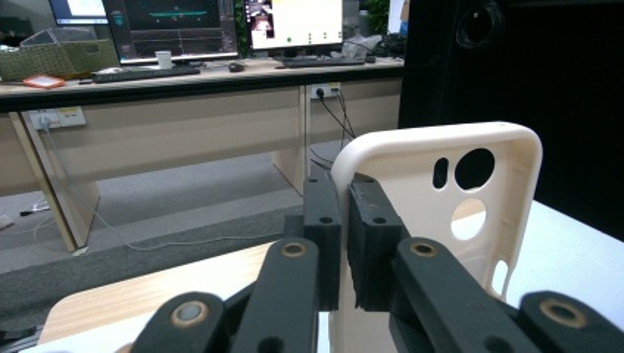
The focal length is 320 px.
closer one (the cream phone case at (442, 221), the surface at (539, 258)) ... the cream phone case at (442, 221)
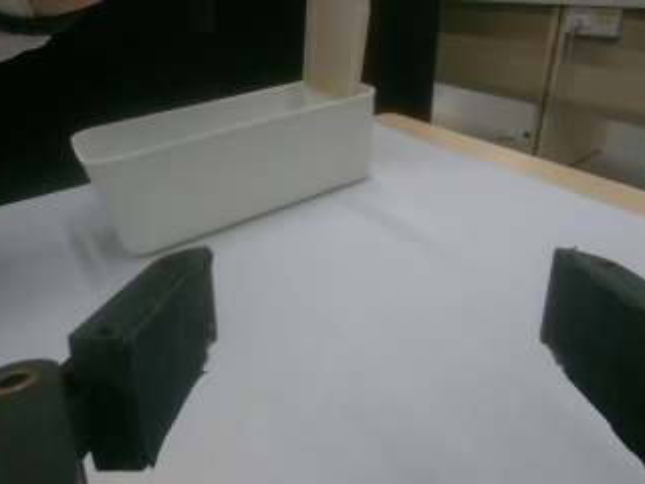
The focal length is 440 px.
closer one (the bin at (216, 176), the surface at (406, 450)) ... the surface at (406, 450)
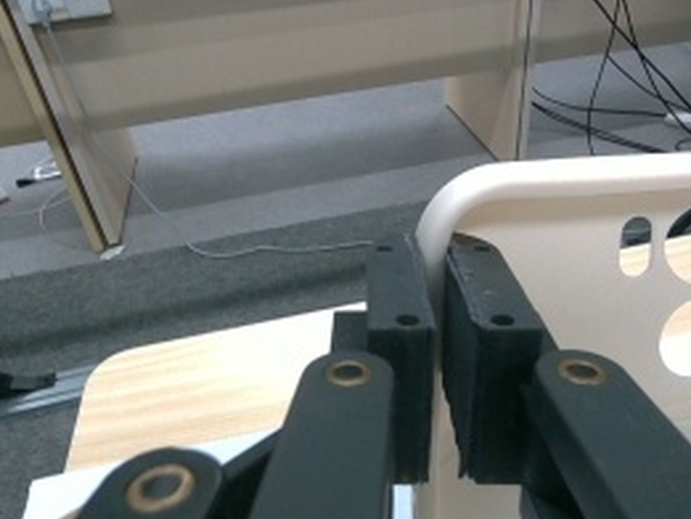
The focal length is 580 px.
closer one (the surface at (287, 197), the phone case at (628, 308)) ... the phone case at (628, 308)
